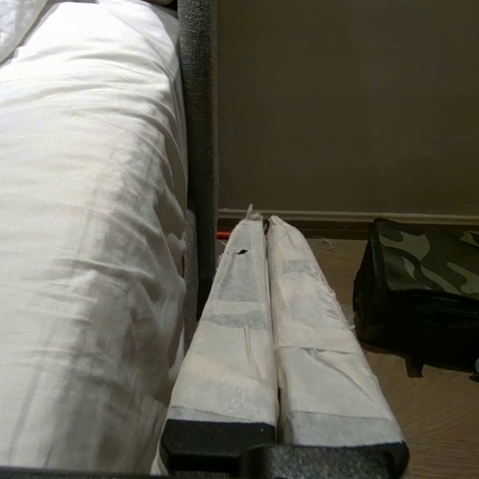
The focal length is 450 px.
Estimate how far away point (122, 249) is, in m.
0.298
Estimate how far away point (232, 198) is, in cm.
104.2
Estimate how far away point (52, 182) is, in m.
0.305
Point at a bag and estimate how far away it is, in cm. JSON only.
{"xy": [458, 297], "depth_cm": 75.2}
